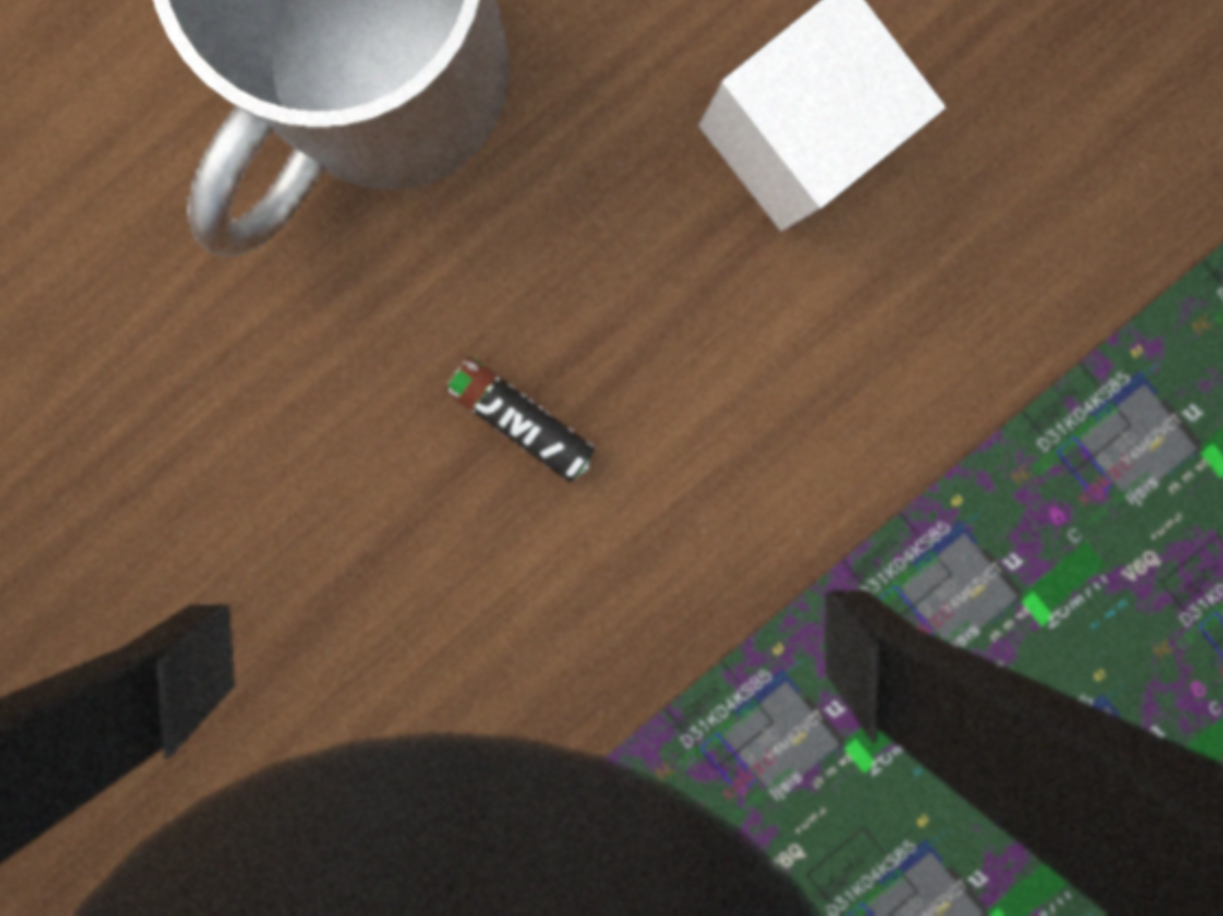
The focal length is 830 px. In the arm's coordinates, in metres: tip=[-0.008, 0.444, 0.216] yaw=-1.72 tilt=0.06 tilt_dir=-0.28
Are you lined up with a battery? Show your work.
Battery: at (519, 419)
Spot straight below the gripper: (550, 507)
Gap right in the picture: about -0.009 m
Gap up in the picture: about 0.030 m
Picture right, in the arm's axes = (cos(yaw), sin(yaw)) = (cos(-1.72), sin(-1.72)) = (-0.149, -0.989)
Picture up, in the arm's axes = (-sin(yaw), cos(yaw)) = (0.989, -0.149)
Move = gap right * picture right + gap up * picture up = -0.009 * (-0.149, -0.989) + 0.030 * (0.989, -0.149) = (0.031, 0.004) m
Goal = tip + move = (-0.008, 0.444) + (0.031, 0.004) = (0.023, 0.448) m
Length of the move = sqrt(0.031^2 + 0.004^2) = 0.031 m
Lined up (within 0.02 m)? 0.031 >= 0.02, so no
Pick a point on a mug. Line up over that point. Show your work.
Mug: at (328, 29)
Spot straight below the gripper: (550, 507)
Gap right in the picture: about -0.066 m
Gap up in the picture: about 0.154 m
Picture right, in the arm's axes = (cos(yaw), sin(yaw)) = (cos(-1.72), sin(-1.72)) = (-0.149, -0.989)
Picture up, in the arm's axes = (-sin(yaw), cos(yaw)) = (0.989, -0.149)
Move = gap right * picture right + gap up * picture up = -0.066 * (-0.149, -0.989) + 0.154 * (0.989, -0.149) = (0.162, 0.042) m
Goal = tip + move = (-0.008, 0.444) + (0.162, 0.042) = (0.154, 0.486) m
Length of the move = sqrt(0.162^2 + 0.042^2) = 0.167 m
Lined up before moving (within 0.02 m)? 0.167 >= 0.02, so no
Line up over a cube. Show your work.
Cube: at (818, 107)
Spot straight below the gripper: (550, 507)
Gap right in the picture: about 0.078 m
Gap up in the picture: about 0.116 m
Picture right, in the arm's axes = (cos(yaw), sin(yaw)) = (cos(-1.72), sin(-1.72)) = (-0.149, -0.989)
Picture up, in the arm's axes = (-sin(yaw), cos(yaw)) = (0.989, -0.149)
Move = gap right * picture right + gap up * picture up = 0.078 * (-0.149, -0.989) + 0.116 * (0.989, -0.149) = (0.103, -0.094) m
Goal = tip + move = (-0.008, 0.444) + (0.103, -0.094) = (0.095, 0.350) m
Length of the move = sqrt(0.103^2 + (-0.094)^2) = 0.139 m
Lined up before moving (within 0.02 m)? 0.139 >= 0.02, so no
